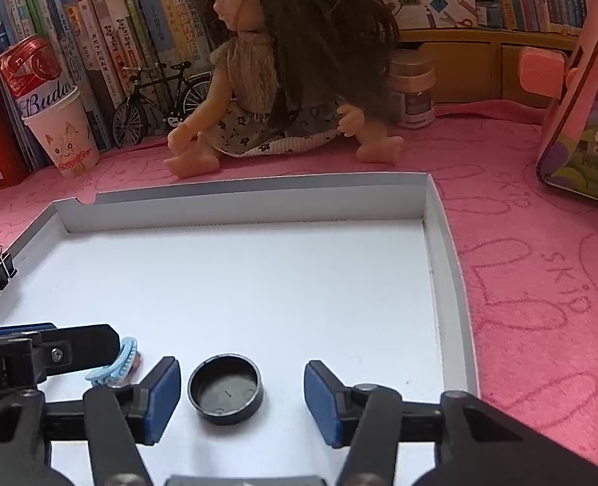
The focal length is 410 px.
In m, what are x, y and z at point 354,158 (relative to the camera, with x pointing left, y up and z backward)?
(-0.049, 0.073, -0.349)

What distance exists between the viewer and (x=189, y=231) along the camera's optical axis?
0.29m

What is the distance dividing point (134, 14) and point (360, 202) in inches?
14.81

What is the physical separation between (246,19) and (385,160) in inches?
6.68

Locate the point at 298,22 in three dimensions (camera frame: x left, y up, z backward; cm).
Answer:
(-0.4, 17.2, -28.8)

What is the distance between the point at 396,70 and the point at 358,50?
6.7 centimetres

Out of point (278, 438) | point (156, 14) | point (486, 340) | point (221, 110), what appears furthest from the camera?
point (156, 14)

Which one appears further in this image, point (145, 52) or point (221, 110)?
point (145, 52)

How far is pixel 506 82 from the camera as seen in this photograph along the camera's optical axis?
388 mm

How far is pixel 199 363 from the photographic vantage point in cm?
19.6

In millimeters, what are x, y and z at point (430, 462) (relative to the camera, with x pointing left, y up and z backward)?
(-55, -85, -141)

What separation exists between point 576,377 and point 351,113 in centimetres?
24.4

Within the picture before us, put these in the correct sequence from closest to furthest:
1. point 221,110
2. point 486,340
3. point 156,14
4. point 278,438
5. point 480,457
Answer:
point 480,457
point 278,438
point 486,340
point 221,110
point 156,14

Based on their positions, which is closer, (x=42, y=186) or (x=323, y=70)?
(x=323, y=70)

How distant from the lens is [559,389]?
155mm

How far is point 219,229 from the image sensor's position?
0.29m

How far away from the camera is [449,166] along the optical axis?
0.32 m

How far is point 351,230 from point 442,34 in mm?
267

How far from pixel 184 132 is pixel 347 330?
240 mm

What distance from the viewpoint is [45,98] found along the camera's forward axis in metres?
0.38

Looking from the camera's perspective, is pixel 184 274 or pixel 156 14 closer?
pixel 184 274

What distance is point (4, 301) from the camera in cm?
24.4

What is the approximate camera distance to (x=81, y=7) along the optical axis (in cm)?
39.3
